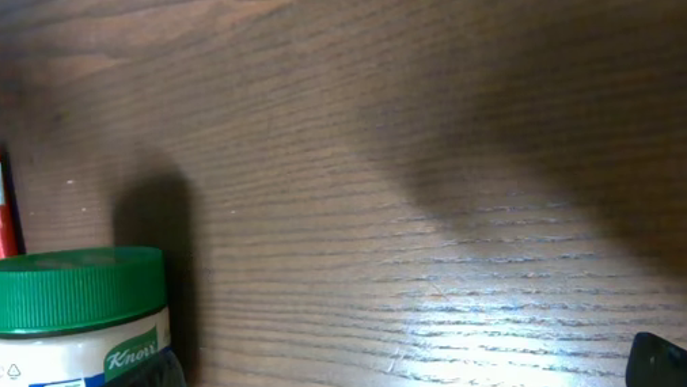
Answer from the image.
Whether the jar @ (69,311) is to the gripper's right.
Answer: No.
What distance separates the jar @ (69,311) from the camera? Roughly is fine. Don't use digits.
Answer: One hundred sixty-two millimetres.
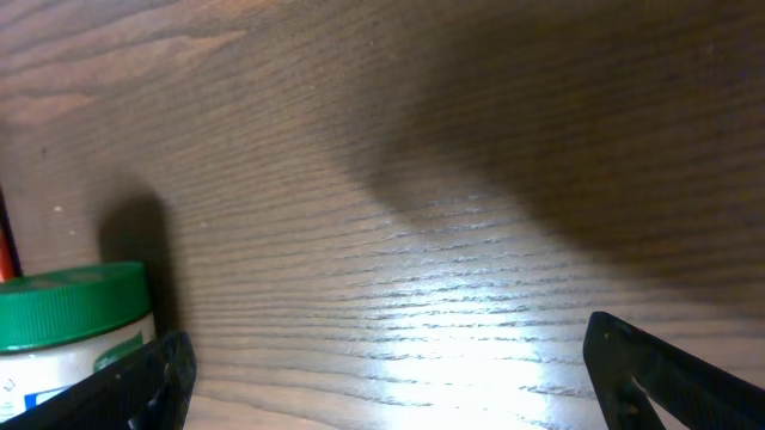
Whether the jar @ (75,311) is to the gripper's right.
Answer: No.
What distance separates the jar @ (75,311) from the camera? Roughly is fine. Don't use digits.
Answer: One hundred sixty-one millimetres.
